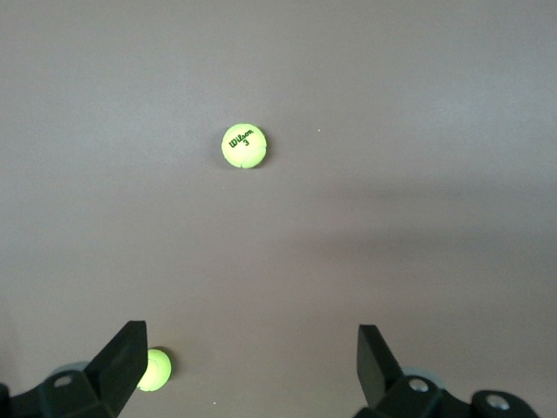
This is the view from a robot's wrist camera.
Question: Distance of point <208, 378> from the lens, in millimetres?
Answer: 660

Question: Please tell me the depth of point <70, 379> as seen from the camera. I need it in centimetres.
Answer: 10.6

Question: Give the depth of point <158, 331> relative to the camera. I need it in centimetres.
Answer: 64.6

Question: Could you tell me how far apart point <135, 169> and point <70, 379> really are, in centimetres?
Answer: 53.9

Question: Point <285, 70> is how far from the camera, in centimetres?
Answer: 57.4

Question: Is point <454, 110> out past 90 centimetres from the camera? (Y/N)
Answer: N

